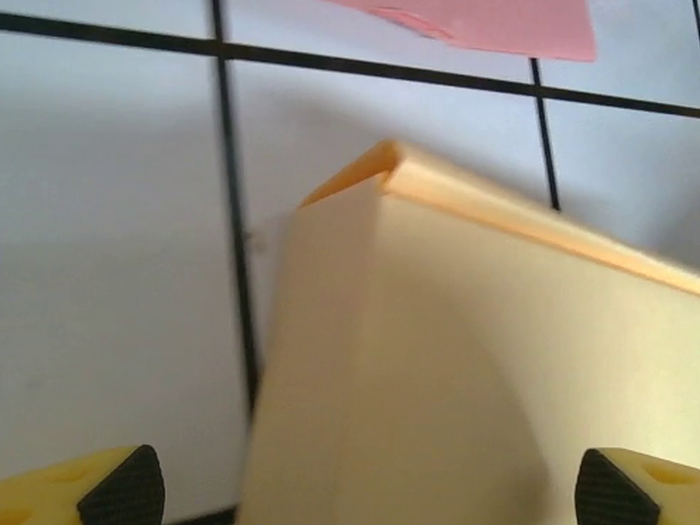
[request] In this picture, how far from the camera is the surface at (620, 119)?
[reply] 19.1 centimetres.
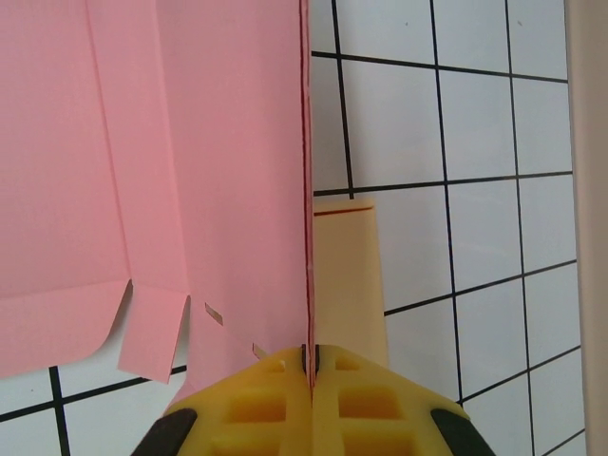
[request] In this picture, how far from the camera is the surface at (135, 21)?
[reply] 17.8 centimetres.
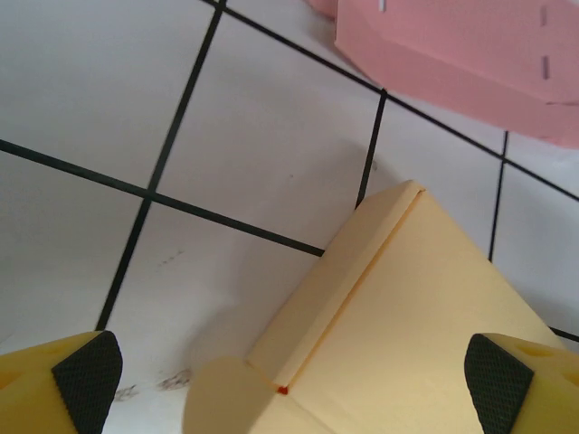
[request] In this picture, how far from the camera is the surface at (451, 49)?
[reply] 22.9 centimetres.
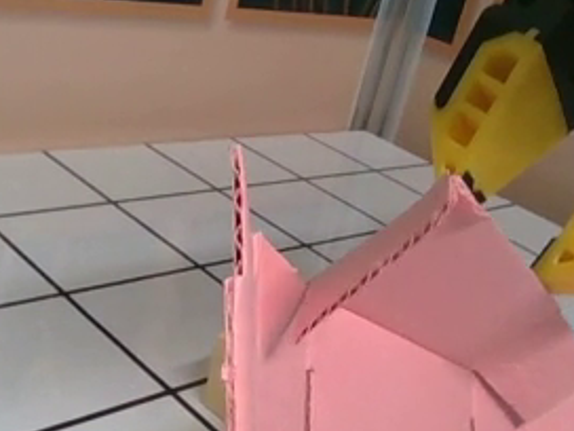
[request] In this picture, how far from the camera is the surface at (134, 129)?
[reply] 75.0 centimetres.
